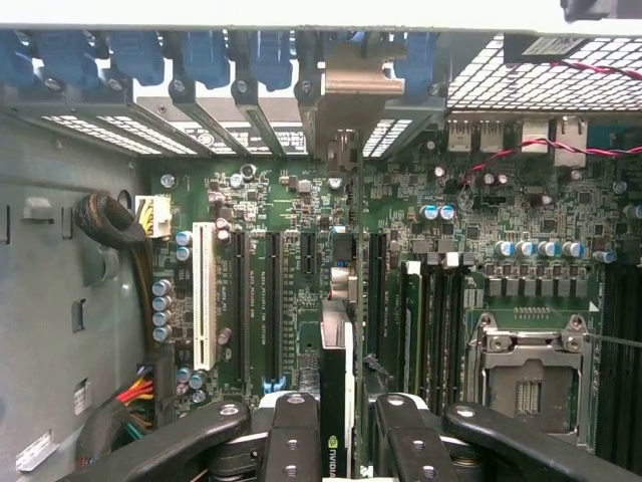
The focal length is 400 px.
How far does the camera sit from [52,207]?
16.2cm

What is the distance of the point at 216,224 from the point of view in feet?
0.762

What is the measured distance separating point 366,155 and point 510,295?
0.122m

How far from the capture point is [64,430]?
0.565 feet

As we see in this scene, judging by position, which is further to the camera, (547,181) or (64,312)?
(547,181)

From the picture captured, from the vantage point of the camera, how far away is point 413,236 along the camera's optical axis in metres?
0.237

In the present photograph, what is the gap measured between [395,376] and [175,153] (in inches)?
7.23

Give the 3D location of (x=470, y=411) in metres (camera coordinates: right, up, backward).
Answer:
(0.038, -0.041, -0.098)

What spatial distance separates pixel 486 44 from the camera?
0.410 feet

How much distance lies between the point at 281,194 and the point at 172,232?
70 millimetres

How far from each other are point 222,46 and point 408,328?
0.174 meters

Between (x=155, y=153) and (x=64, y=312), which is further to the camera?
(x=155, y=153)

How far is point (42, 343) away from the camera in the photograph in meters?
0.158

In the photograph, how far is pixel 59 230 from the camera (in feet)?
0.547

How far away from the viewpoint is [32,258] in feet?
0.497

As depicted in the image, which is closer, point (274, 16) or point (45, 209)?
point (274, 16)

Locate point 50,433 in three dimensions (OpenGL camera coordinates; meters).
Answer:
(-0.113, -0.079, -0.164)

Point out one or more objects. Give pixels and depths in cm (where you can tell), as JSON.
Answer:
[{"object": "gpu", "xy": [337, 355]}, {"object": "processor socket", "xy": [527, 387], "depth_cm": 24.0}]
